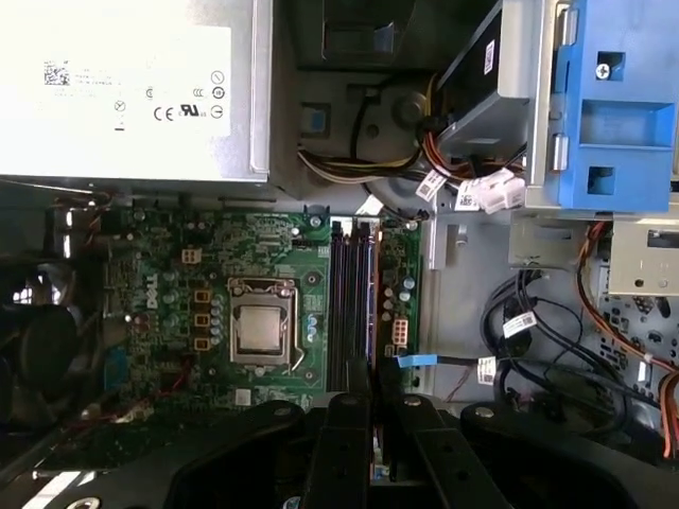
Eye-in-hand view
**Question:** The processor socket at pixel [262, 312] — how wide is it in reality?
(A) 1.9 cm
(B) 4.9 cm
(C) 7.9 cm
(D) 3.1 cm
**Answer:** B

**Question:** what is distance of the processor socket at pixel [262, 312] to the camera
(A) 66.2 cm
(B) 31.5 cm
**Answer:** B

